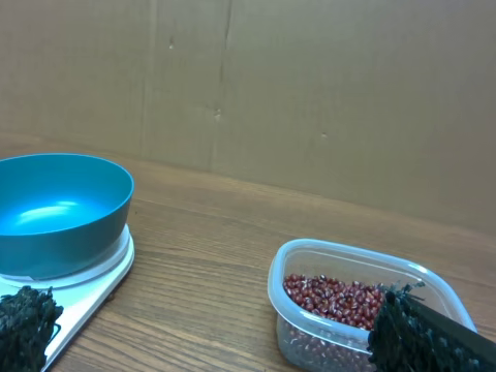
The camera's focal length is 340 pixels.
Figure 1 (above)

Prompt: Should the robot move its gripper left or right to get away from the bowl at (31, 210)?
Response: right

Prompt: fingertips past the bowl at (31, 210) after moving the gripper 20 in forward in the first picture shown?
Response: Yes

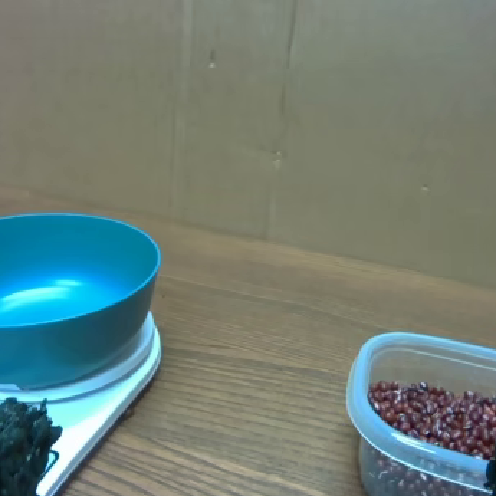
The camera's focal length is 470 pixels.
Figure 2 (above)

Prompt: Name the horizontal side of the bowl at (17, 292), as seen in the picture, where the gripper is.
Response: right

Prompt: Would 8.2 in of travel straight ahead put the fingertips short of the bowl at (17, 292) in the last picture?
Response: Yes

